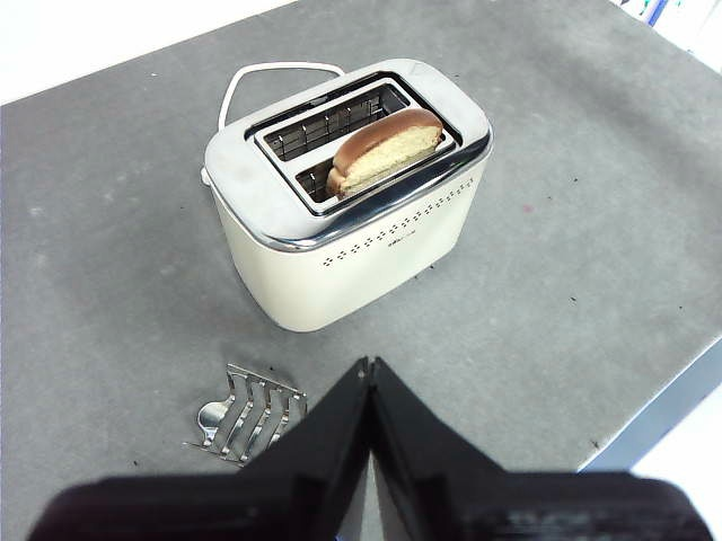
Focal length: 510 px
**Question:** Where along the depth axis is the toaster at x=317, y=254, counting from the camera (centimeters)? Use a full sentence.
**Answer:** The toaster at x=317, y=254 sits 40.4cm from the camera.

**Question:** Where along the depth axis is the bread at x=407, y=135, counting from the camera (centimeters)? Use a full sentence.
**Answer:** The bread at x=407, y=135 sits 41.1cm from the camera.

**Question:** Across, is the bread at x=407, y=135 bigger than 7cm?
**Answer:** nope

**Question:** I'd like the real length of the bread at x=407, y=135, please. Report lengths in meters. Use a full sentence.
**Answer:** The physical length of the bread at x=407, y=135 comes to roughly 0.102m.

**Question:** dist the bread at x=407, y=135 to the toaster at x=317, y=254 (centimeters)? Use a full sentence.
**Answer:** The distance of the bread at x=407, y=135 from the toaster at x=317, y=254 is about 12.0cm.

